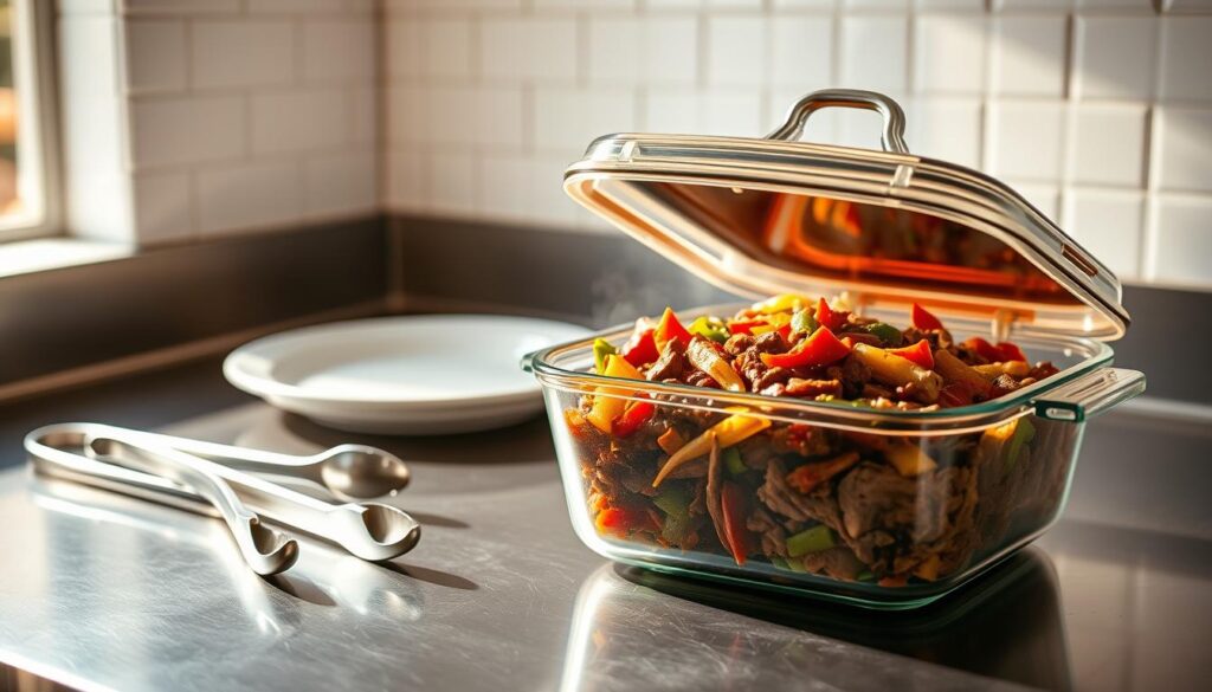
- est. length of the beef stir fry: 18.5 centimeters
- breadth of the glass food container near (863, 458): 23.3 centimeters
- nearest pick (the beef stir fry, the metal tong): the beef stir fry
